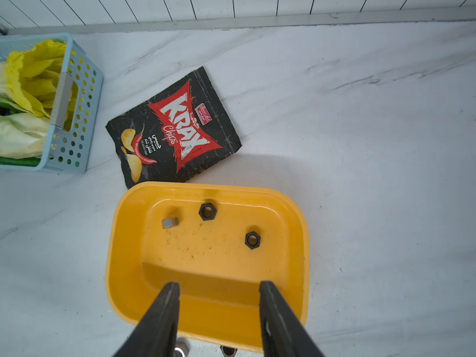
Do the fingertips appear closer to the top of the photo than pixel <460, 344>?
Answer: Yes.
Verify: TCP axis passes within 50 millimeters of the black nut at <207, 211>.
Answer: no
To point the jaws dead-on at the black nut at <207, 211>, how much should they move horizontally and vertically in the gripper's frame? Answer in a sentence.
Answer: It's 20 millimeters left and 91 millimeters down in the gripper's frame.
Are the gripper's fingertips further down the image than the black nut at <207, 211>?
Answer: Yes.
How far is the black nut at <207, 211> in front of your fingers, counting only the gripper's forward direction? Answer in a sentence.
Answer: Measured along the approach axis, the fingertips are short of the black nut at <207, 211> by 191 millimeters.
